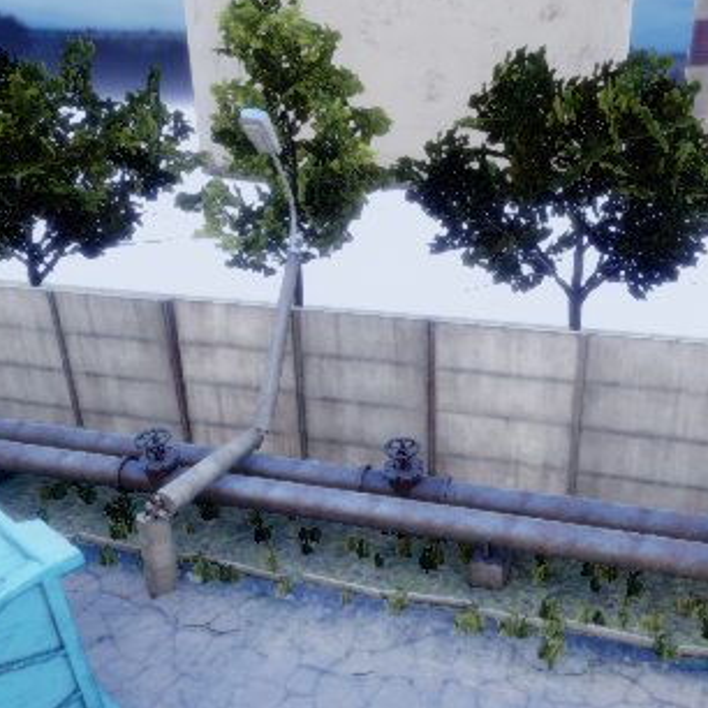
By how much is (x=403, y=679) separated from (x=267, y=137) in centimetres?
947

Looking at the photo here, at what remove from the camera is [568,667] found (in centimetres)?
1008

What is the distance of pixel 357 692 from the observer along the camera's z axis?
9.99 meters

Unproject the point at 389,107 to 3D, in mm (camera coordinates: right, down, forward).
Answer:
(4235, -24564, 77451)

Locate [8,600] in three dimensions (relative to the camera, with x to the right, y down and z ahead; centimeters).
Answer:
(-357, 264, 818)

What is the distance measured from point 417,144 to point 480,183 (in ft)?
210

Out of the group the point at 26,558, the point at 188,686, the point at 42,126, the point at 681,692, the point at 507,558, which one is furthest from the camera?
the point at 42,126

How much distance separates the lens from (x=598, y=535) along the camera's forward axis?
1114cm

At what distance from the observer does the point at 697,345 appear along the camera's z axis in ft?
40.9

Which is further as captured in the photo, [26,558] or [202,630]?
[202,630]

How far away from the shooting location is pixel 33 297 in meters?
17.7

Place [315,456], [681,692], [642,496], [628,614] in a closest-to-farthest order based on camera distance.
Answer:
[681,692] < [628,614] < [642,496] < [315,456]

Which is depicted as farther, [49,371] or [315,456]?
[49,371]

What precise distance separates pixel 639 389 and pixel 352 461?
6226 millimetres

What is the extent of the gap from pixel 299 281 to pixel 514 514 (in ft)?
39.2

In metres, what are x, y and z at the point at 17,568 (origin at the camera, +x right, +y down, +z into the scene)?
(-3.62, 2.40, 8.55)

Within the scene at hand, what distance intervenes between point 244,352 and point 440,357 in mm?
4355

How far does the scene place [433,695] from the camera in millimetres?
9778

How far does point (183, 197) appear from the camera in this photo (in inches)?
832

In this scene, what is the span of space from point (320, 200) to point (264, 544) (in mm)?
9472

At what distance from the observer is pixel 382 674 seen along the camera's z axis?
10.3 meters

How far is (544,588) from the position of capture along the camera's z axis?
39.2ft

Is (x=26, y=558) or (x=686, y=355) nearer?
(x=26, y=558)
